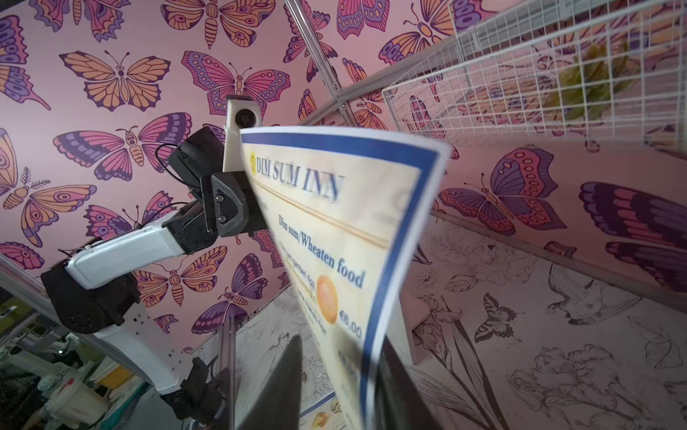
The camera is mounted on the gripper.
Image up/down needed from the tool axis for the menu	Up.
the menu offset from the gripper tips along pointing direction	0.3 inches.
